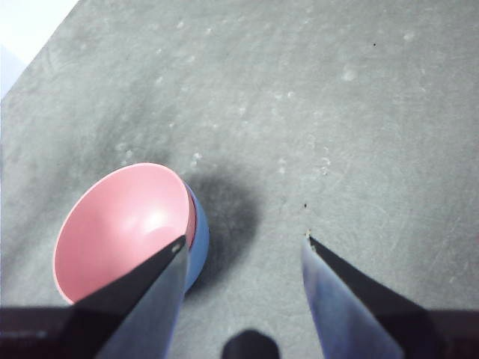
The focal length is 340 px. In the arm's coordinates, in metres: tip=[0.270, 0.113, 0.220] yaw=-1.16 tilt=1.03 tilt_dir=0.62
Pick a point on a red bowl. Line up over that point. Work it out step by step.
Red bowl: at (120, 227)
Spot straight below the gripper: (323, 342)
Gap right in the picture ~ -0.210 m
Gap up in the picture ~ 0.125 m
Picture right, in the arm's axes = (cos(yaw), sin(yaw)) = (cos(-1.16), sin(-1.16)) = (0.399, -0.917)
Picture up, in the arm's axes = (-sin(yaw), cos(yaw)) = (0.917, 0.399)
Move = gap right * picture right + gap up * picture up = -0.210 * (0.399, -0.917) + 0.125 * (0.917, 0.399) = (0.031, 0.242) m
Target = tip + move = (0.270, 0.113) + (0.031, 0.242) = (0.301, 0.355) m
Length of the move = sqrt(0.031**2 + 0.242**2) = 0.244 m
Lined up already (within 0.02 m)? 0.244 >= 0.02, so no
